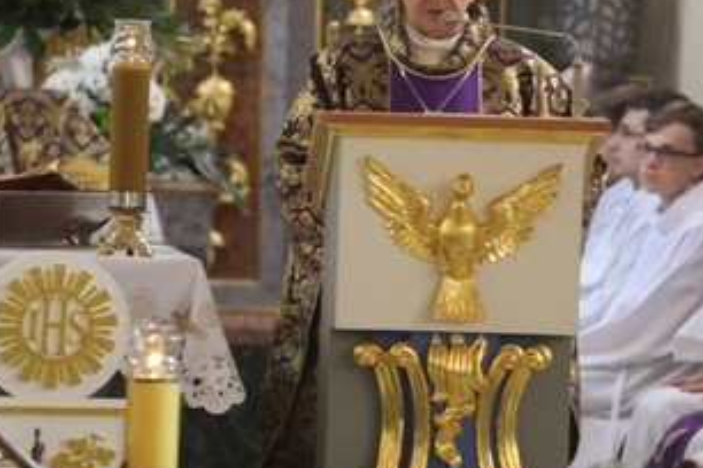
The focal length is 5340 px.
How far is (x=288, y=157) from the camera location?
1134 cm

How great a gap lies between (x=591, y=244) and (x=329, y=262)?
24.4 feet

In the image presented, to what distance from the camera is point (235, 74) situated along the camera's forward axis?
19807mm

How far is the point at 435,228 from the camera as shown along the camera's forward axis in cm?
1017

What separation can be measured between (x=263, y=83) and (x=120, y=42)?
8.02 meters

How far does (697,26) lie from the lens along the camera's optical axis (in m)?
19.6

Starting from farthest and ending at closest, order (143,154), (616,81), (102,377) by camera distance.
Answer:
1. (616,81)
2. (143,154)
3. (102,377)

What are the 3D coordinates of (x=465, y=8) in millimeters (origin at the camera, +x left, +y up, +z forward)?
(-245, 487, 11486)

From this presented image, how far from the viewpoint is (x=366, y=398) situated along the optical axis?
1034cm

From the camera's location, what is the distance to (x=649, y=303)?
52.2 feet

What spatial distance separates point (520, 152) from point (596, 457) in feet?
18.3

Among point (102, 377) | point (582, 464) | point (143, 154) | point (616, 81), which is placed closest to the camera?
point (102, 377)

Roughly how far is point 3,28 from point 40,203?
5012 millimetres

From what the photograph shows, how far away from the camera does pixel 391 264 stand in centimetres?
1018

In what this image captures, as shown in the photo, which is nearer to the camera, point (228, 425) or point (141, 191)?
point (141, 191)

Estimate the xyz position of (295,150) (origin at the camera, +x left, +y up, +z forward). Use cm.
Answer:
(12, 18, 1132)

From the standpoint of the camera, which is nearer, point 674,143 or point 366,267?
point 366,267

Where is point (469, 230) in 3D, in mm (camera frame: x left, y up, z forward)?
(-225, 7, 10166)

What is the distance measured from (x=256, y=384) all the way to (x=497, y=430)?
8552 millimetres

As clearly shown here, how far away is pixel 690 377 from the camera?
1481cm

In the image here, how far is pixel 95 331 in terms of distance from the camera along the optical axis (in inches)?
366

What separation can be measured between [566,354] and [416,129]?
2.13 feet

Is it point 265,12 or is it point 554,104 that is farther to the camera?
point 265,12
